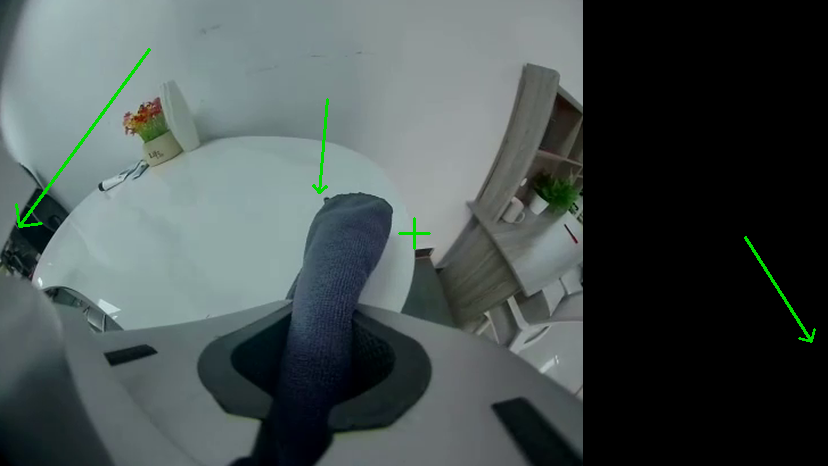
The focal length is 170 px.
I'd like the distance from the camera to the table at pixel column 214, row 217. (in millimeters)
approx. 220 millimeters
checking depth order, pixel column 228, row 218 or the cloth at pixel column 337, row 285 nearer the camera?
the cloth at pixel column 337, row 285
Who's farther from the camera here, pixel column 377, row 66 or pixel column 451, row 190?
pixel column 451, row 190
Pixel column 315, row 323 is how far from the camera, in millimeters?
approx. 76 millimeters
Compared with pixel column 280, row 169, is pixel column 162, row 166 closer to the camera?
nope
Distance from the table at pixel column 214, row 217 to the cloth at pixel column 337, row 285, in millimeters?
approx. 190 millimeters
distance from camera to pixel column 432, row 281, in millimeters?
approx. 782 millimeters
